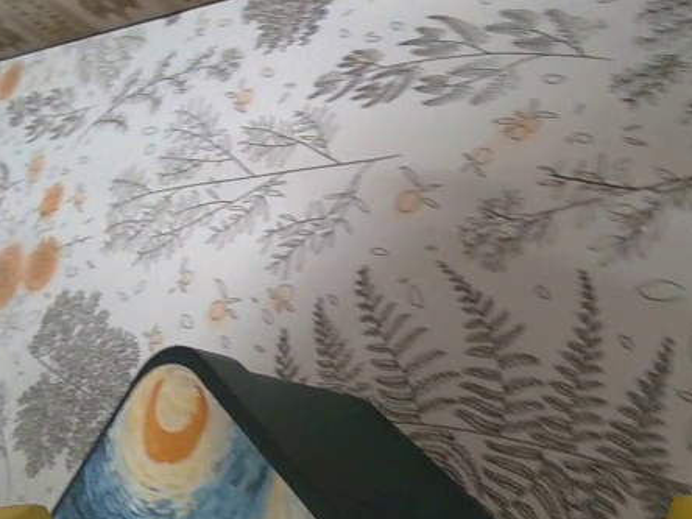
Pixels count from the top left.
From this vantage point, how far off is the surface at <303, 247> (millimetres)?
Roughly 225 mm.
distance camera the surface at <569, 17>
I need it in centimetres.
Roughly 19.1 cm.
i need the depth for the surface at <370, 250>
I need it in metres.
Roughly 0.208 m.
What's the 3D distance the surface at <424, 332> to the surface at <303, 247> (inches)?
Roughly 2.5 in.
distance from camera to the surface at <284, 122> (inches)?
Roughly 10.0 in.
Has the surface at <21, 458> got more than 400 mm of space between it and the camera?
No.
